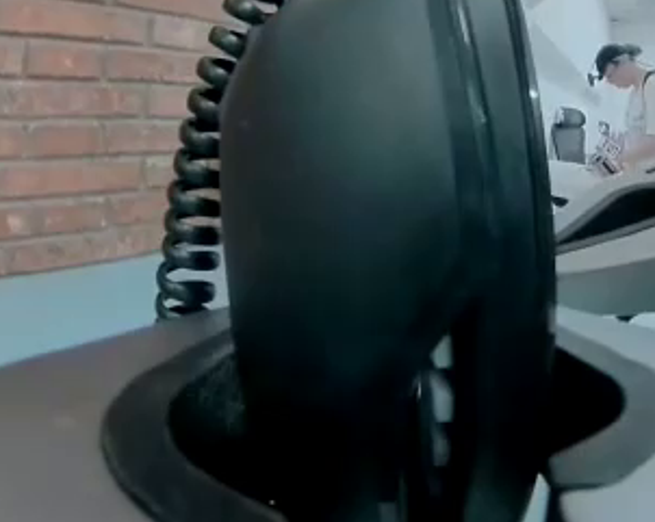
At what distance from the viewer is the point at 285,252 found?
0.07 meters

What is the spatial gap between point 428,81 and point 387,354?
0.06 metres

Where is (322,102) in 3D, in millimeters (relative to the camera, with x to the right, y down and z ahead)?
(-2, -31, 60)

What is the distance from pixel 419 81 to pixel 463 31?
13 millimetres

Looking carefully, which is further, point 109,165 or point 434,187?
point 109,165

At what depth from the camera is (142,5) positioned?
15.20 inches

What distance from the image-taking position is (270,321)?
0.267 feet

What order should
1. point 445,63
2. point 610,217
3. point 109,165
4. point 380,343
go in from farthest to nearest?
point 109,165 → point 610,217 → point 380,343 → point 445,63

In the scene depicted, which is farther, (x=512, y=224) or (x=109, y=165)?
(x=109, y=165)

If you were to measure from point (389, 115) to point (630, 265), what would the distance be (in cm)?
10.2

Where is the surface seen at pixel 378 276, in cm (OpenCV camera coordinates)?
(1.0, 0.3, 6.7)

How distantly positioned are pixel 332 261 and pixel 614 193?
154 millimetres

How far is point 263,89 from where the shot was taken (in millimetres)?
65

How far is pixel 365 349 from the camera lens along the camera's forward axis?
2.89 inches

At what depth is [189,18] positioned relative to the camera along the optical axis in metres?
0.44

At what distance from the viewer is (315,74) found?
0.06 metres

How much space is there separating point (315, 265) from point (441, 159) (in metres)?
0.03

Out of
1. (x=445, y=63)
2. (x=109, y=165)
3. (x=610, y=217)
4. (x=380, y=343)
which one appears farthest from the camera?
(x=109, y=165)

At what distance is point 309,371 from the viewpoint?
0.267 ft

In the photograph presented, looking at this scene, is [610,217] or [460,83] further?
[610,217]

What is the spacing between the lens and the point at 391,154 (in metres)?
0.06

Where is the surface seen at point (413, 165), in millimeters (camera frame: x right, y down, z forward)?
(16, -17, 57)

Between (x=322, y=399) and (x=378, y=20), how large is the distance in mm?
86
